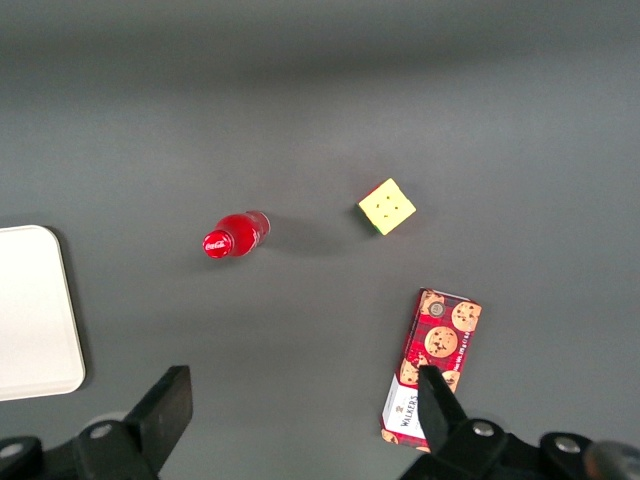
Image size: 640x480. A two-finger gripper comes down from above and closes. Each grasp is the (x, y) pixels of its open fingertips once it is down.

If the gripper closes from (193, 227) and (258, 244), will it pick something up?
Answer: Yes

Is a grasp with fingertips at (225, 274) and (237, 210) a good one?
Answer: Yes

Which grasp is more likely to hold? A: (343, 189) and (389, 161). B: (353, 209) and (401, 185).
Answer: B

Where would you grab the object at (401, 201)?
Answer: [[362, 223], [404, 189]]

